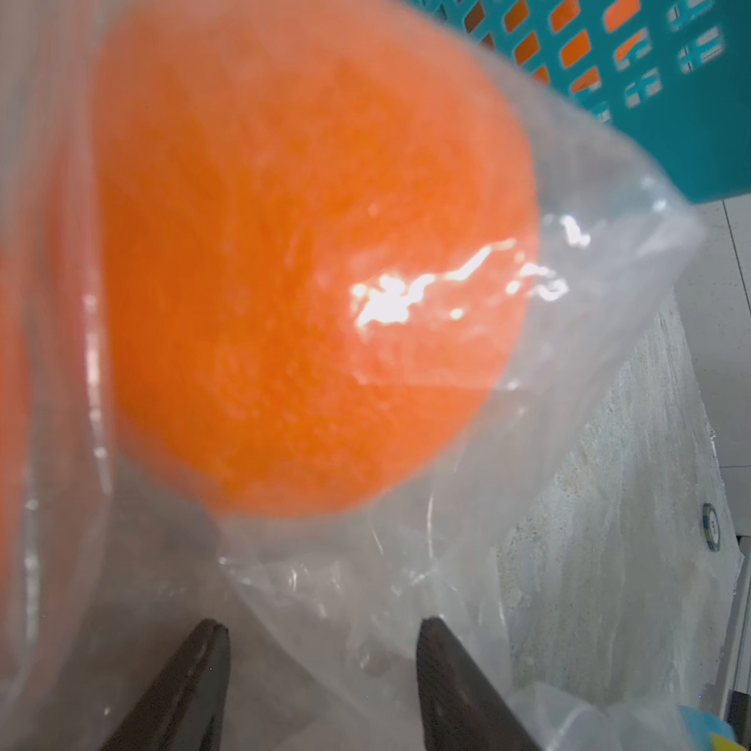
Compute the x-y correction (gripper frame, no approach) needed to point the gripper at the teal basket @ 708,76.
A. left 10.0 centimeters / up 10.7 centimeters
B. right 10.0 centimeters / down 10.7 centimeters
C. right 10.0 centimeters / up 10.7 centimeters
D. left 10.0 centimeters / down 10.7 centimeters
C

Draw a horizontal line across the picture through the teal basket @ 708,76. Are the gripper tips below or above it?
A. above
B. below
B

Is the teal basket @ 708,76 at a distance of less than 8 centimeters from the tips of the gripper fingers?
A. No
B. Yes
A

